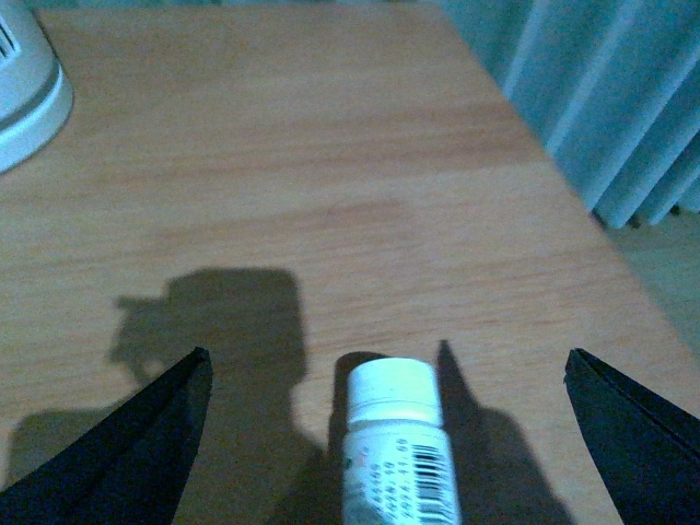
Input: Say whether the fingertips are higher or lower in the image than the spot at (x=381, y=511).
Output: higher
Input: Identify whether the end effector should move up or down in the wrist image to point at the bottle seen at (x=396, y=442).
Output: down
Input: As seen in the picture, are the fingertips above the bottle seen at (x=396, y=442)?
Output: yes
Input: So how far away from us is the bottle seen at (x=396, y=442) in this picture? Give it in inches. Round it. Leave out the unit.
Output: 4
